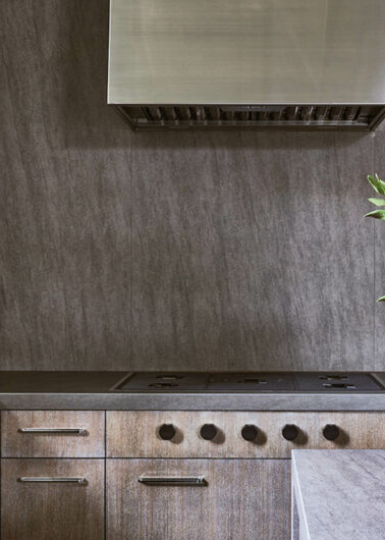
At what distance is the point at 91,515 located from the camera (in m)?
2.52

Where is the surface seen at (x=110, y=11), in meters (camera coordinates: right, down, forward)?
(-0.26, -0.81, 2.72)

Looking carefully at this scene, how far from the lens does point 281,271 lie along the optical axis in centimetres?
306

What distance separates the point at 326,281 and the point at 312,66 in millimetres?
800

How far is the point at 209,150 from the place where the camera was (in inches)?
121

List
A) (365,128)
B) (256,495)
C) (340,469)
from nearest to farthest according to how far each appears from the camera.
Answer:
(340,469)
(256,495)
(365,128)

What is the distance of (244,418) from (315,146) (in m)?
1.08

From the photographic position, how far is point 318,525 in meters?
1.18

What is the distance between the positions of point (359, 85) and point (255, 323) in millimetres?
927

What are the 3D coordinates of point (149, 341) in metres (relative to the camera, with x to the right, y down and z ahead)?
(-0.16, 0.26, 3.08)

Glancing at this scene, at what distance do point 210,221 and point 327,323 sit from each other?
56 centimetres

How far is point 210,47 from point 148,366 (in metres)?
1.14

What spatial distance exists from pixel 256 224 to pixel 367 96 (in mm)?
662

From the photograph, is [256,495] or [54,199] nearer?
[256,495]

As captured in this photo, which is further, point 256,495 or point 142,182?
point 142,182

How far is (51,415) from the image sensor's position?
100 inches

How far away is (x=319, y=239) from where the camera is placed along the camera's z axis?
10.0ft

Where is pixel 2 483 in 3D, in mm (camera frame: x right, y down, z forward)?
(-565, 637, 2539)

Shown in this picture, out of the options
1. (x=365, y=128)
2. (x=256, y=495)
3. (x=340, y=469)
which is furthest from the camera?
(x=365, y=128)

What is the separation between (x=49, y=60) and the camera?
3.10 metres

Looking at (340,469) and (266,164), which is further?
(266,164)

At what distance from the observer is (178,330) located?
3075mm

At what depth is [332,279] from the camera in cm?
305
